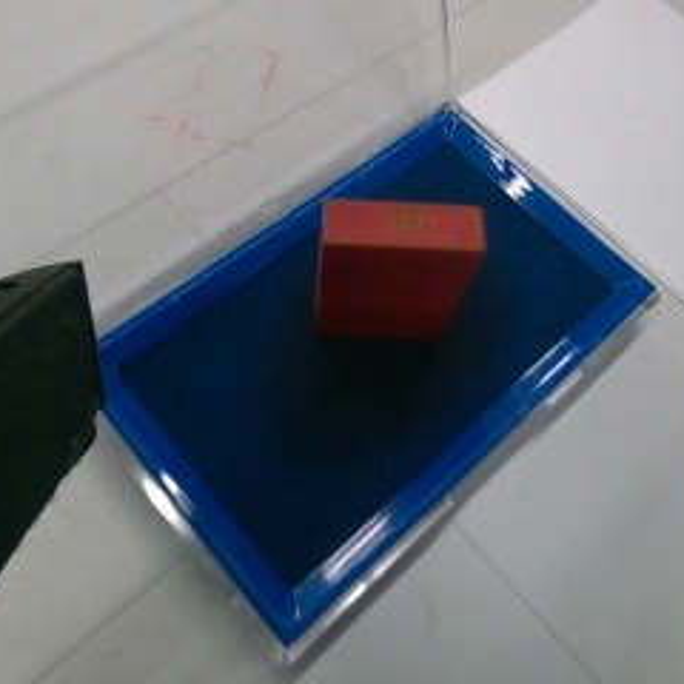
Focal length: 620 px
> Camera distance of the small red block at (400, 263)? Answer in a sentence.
Relative to the camera, the small red block at (400, 263) sits at a depth of 12.6 centimeters.
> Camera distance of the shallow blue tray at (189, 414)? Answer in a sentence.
Relative to the camera, the shallow blue tray at (189, 414) sits at a depth of 14.6 centimeters.
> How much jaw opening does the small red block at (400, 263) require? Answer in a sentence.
Edge to edge, the small red block at (400, 263) spans 3.3 centimeters.
